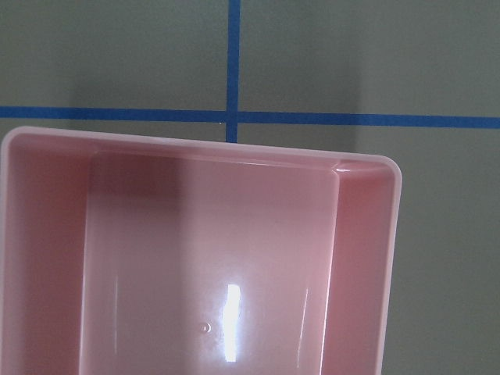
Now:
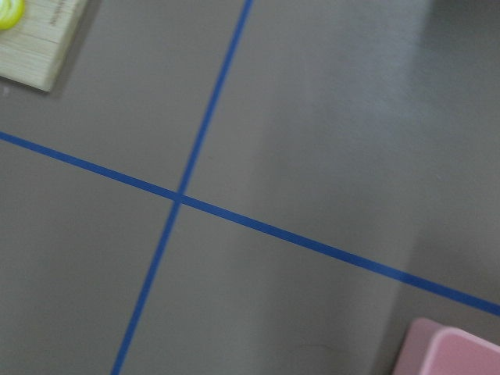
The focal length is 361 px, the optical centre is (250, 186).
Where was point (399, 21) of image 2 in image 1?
out of view
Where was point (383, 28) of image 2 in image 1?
out of view
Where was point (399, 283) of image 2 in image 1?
[68, 122]
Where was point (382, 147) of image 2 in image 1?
out of view
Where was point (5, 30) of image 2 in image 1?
out of view
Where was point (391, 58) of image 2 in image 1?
out of view
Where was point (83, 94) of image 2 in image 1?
out of view
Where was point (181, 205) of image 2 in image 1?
out of view
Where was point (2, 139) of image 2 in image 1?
out of view
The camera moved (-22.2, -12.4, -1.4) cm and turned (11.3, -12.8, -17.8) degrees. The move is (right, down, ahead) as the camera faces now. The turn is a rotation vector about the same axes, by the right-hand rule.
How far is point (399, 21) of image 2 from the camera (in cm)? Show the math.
Match in image 1: out of view, so can't triangulate
Estimated depth ≈ 40.7 cm
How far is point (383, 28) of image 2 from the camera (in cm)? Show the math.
Match in image 1: out of view, so can't triangulate
Estimated depth ≈ 40.9 cm
